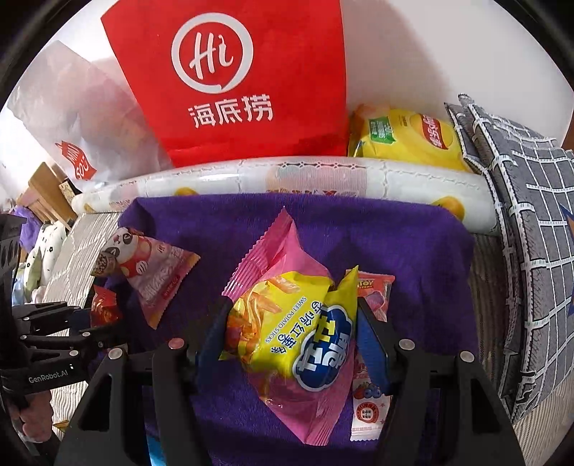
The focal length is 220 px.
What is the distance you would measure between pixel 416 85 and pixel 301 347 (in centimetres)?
31.6

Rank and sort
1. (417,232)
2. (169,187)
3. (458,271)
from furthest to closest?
(169,187), (417,232), (458,271)

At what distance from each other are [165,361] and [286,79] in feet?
0.649

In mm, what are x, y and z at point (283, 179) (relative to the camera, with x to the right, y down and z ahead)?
(-6, -52, 177)

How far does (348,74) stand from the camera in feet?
0.702

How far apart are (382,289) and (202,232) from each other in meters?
0.171

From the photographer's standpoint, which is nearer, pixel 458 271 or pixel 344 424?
pixel 344 424

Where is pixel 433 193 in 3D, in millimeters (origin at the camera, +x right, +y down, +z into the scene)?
(117, -41, 151)

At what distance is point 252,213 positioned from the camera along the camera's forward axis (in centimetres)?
19.3

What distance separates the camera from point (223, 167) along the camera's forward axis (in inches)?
7.40

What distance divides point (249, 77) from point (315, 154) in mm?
99

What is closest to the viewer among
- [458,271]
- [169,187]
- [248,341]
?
[248,341]

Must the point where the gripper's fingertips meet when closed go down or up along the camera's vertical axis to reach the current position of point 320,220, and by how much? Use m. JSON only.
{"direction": "up", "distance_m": 0.055}

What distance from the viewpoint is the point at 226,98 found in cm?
16.8

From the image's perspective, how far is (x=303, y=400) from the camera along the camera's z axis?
83 millimetres

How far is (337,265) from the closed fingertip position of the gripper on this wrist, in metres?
0.058

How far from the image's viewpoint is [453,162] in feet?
0.603

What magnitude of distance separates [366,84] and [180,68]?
0.727 feet

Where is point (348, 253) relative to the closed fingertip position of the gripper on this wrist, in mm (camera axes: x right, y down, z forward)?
(45, -28, 45)

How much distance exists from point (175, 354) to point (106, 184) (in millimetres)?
324

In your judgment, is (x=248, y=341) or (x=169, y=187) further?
(x=169, y=187)

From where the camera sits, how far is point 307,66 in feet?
0.426

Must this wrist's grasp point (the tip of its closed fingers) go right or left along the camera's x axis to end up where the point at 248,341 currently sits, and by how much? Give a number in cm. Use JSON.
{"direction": "left", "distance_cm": 2.0}

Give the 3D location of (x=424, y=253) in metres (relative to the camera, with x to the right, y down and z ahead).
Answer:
(0.105, 0.008, 0.152)

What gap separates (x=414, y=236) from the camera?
0.157m

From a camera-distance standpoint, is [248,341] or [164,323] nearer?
[248,341]

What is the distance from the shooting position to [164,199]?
0.205 m
